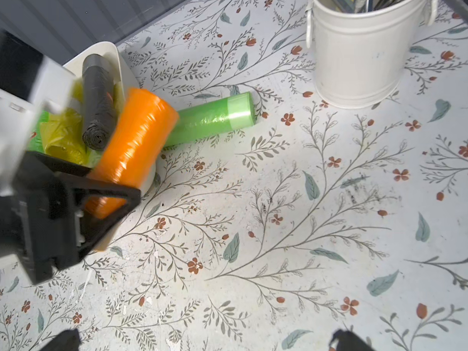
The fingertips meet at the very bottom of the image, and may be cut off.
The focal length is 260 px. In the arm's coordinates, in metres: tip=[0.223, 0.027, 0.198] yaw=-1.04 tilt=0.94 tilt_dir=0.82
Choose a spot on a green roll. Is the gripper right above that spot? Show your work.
Green roll: pixel (211, 117)
Where the gripper would land: (279, 332)
Offset right in the picture: about -0.056 m
Offset up in the picture: about 0.234 m
Picture right, in the arm's axes = (cos(yaw), sin(yaw)) = (cos(-1.04), sin(-1.04)) = (0.506, -0.862)
Picture up, in the arm's axes = (-sin(yaw), cos(yaw)) = (0.862, 0.506)
Move = offset right * picture right + offset up * picture up = -0.056 * (0.506, -0.862) + 0.234 * (0.862, 0.506) = (0.173, 0.167) m
Goal = tip + move = (0.223, 0.027) + (0.173, 0.167) = (0.396, 0.194) m
Length of the move = sqrt(0.173^2 + 0.167^2) = 0.240 m
Lined up (within 0.02 m)? 0.240 >= 0.02, so no
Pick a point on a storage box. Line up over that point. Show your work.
Storage box: pixel (126, 71)
Where the gripper would land: (279, 332)
Offset right in the picture: about -0.184 m
Offset up in the picture: about 0.332 m
Picture right, in the arm's axes = (cos(yaw), sin(yaw)) = (cos(-1.04), sin(-1.04)) = (0.506, -0.862)
Picture up, in the arm's axes = (-sin(yaw), cos(yaw)) = (0.862, 0.506)
Move = offset right * picture right + offset up * picture up = -0.184 * (0.506, -0.862) + 0.332 * (0.862, 0.506) = (0.193, 0.327) m
Goal = tip + move = (0.223, 0.027) + (0.193, 0.327) = (0.416, 0.354) m
Length of the move = sqrt(0.193^2 + 0.327^2) = 0.380 m
Lined up already (within 0.02 m)? 0.380 >= 0.02, so no
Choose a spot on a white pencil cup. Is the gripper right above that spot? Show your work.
White pencil cup: pixel (358, 51)
Where the gripper would land: (279, 332)
Offset right in the picture: about 0.105 m
Offset up in the picture: about 0.221 m
Picture right, in the arm's axes = (cos(yaw), sin(yaw)) = (cos(-1.04), sin(-1.04)) = (0.506, -0.862)
Picture up, in the arm's axes = (-sin(yaw), cos(yaw)) = (0.862, 0.506)
Move = offset right * picture right + offset up * picture up = 0.105 * (0.506, -0.862) + 0.221 * (0.862, 0.506) = (0.244, 0.021) m
Goal = tip + move = (0.223, 0.027) + (0.244, 0.021) = (0.467, 0.048) m
Length of the move = sqrt(0.244^2 + 0.021^2) = 0.245 m
Lined up (within 0.02 m)? 0.245 >= 0.02, so no
